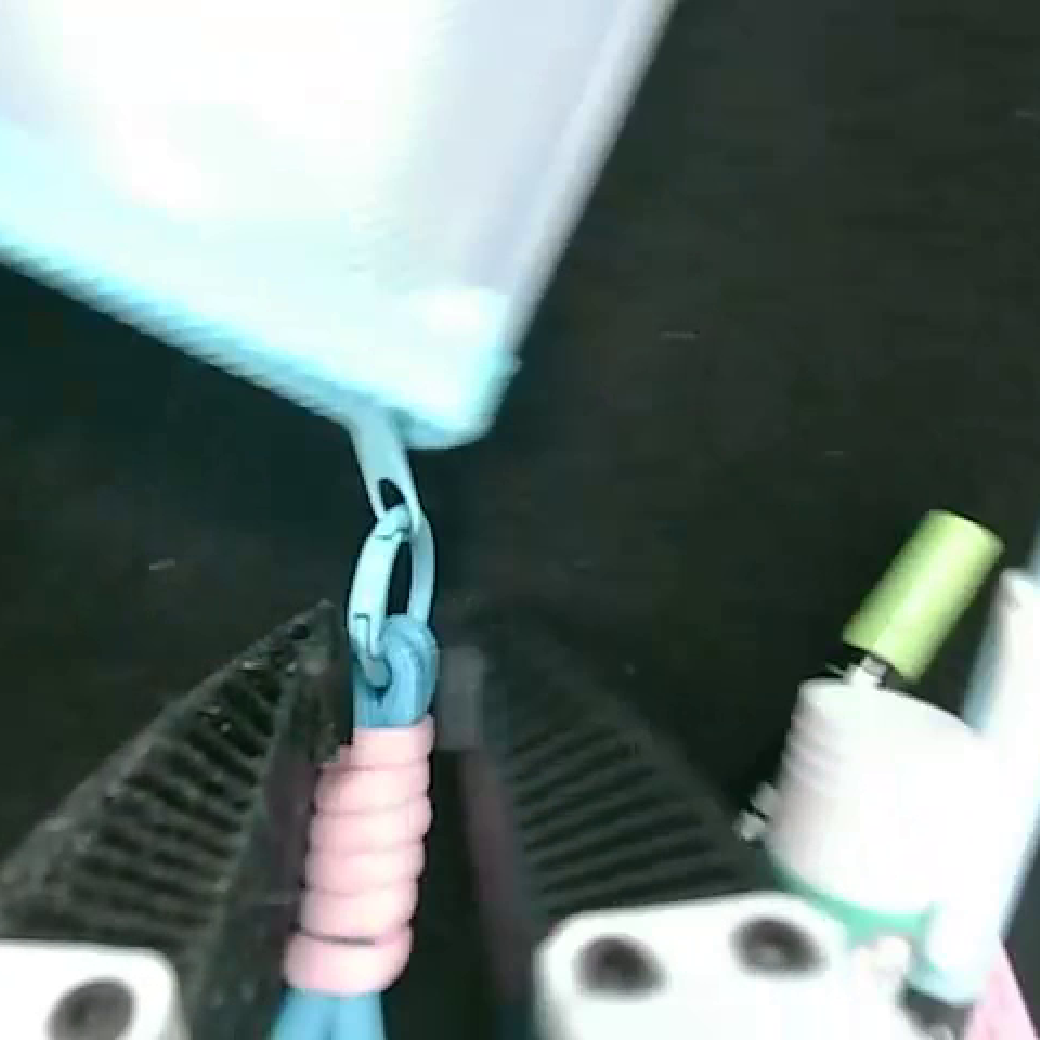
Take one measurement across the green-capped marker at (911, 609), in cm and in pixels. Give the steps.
Real size ≈ 2.6 cm
Edge pixels: (877, 659), (974, 520)
Size in pixels = √((974 - 877)² + (659 - 520)²) = 169 px
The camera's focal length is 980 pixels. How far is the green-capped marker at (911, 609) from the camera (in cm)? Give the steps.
Depth = focal length · real size / size in pixels = 980 · 2.6 / 169 = 15.1 cm
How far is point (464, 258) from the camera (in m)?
0.144
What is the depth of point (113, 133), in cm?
13.7
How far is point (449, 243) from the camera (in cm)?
14.4
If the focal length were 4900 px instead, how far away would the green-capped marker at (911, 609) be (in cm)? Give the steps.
Depth = focal length · real size / size in pixels = 4900 · 2.6 / 169 = 75.4 cm
